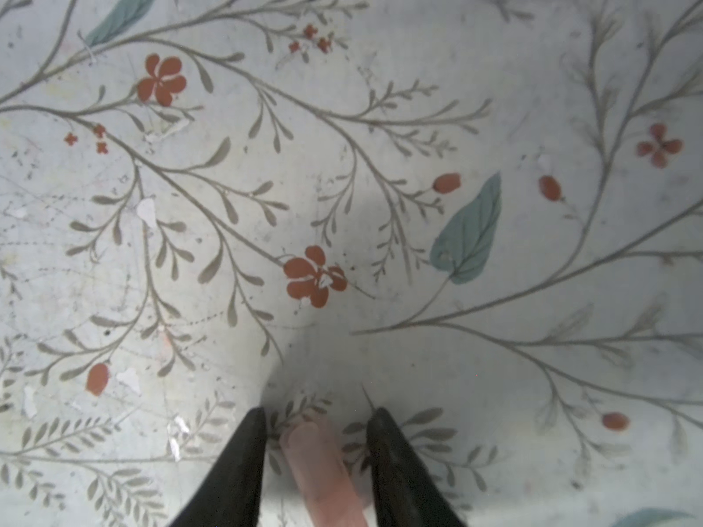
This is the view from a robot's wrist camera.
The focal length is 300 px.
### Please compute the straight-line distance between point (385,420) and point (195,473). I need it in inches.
I'd say 2.7 in.

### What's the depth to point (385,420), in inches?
Around 3.4 in.

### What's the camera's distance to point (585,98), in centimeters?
9.5 cm from the camera.

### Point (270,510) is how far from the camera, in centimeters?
9.8 cm.

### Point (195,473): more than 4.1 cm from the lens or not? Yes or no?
Yes

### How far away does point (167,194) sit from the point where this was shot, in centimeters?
8.8 cm.

